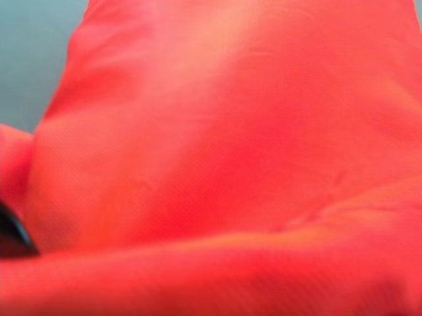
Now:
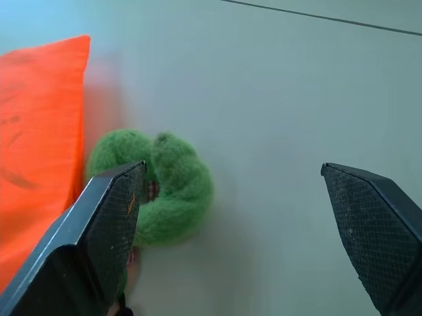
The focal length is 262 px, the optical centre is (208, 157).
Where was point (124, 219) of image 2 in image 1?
on the gripper
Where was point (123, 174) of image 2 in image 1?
on the gripper
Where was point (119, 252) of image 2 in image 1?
on the gripper
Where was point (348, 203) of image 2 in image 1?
on the gripper
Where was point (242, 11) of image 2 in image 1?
out of view
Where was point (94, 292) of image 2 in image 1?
on the gripper
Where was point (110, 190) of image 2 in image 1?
on the gripper
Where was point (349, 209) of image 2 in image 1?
on the gripper
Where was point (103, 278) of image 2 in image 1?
on the gripper
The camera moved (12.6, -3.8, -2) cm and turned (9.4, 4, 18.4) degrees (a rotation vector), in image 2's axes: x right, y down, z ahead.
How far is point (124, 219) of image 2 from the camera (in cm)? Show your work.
In image 1: it moves with the camera, so can't triangulate
Depth by eye ≈ 7.8 cm
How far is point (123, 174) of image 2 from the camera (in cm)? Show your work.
In image 1: it moves with the camera, so can't triangulate
Depth by eye ≈ 8.0 cm
